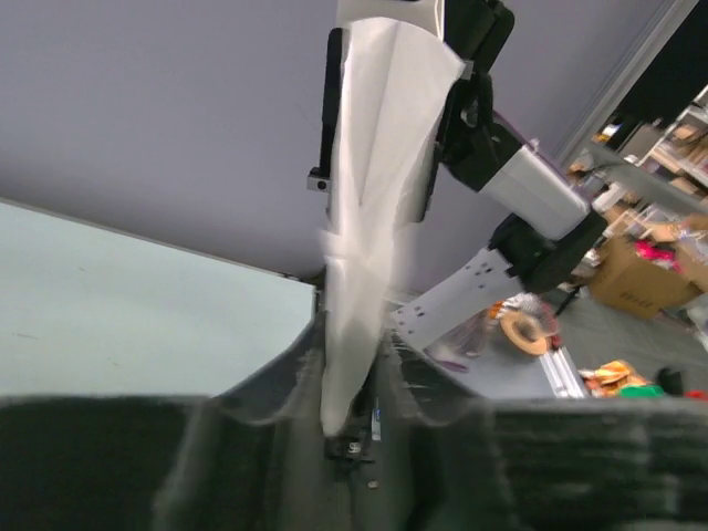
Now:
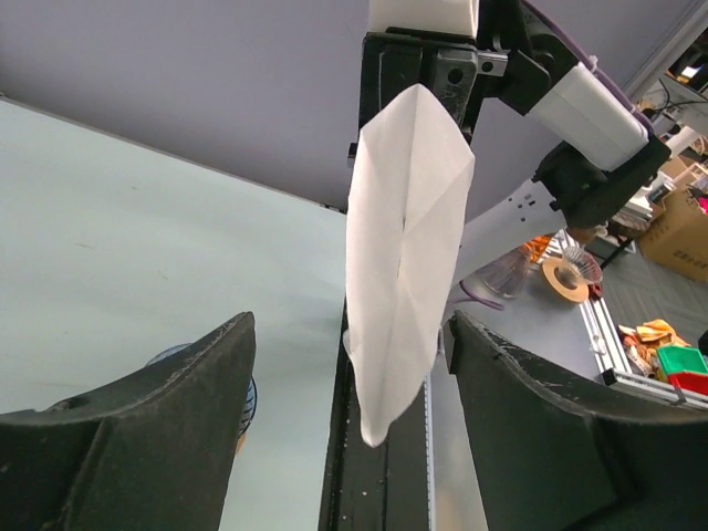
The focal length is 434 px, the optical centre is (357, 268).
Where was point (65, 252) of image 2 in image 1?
[1, 344]
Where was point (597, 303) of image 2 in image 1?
[556, 354]
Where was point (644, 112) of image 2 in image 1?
[577, 175]
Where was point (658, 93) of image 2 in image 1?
[586, 156]
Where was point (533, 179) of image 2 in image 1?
[488, 248]
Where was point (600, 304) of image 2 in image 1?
[558, 355]
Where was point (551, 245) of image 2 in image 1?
[507, 300]
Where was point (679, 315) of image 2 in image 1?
[632, 355]
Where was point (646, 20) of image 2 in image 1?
[567, 97]
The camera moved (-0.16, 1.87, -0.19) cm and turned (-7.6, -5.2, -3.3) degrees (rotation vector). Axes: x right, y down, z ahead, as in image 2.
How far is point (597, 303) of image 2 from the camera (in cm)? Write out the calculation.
Match in image 1: (556, 354)
Lens distortion: small
Without the rotation = (556, 354) rotated by (7.6, 5.2, 3.3) degrees = (598, 311)
Disparity in y = 311 − 303 = 8 px, too small to triangulate
Estimated depth ≈ 97.5 cm
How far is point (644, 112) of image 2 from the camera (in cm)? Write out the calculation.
Match in image 1: (577, 175)
Lens distortion: small
Without the rotation = (577, 175) rotated by (7.6, 5.2, 3.3) degrees = (646, 121)
Disparity in y = 121 − 112 = 9 px, too small to triangulate
Estimated depth ≈ 88.3 cm
